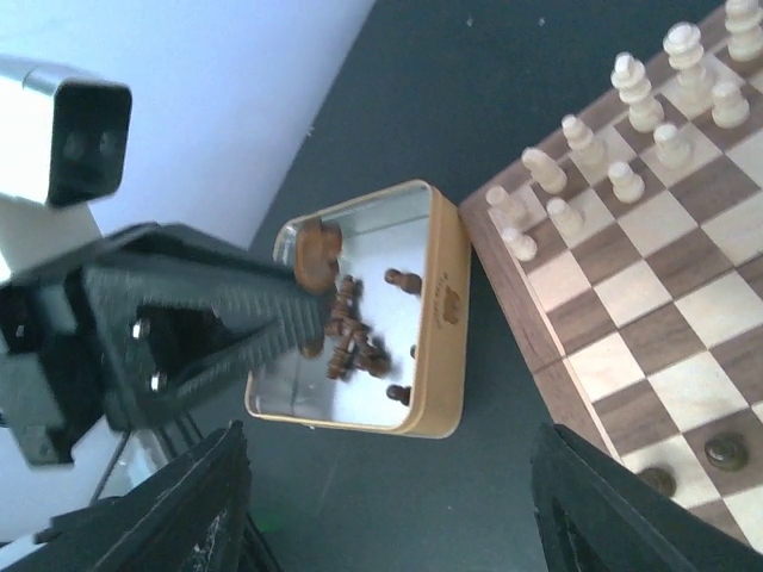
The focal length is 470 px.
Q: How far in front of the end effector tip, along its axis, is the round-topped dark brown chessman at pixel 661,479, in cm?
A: 8.2 cm.
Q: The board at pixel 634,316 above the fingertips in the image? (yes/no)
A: Yes.
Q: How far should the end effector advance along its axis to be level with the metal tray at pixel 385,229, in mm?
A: Approximately 341 mm.
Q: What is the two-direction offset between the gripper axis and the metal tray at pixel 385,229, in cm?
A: Move 0.1 cm to the left and 6.9 cm down.
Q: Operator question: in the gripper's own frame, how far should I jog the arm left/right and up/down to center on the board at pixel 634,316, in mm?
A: In the tool frame, pointing the fingers straight at the board at pixel 634,316 calls for a shift of 134 mm to the right and 52 mm down.
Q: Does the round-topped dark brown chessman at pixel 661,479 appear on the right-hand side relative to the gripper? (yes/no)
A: yes
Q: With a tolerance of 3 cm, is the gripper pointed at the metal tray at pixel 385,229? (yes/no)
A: no
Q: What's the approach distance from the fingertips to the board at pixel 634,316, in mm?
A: Roughly 149 mm.
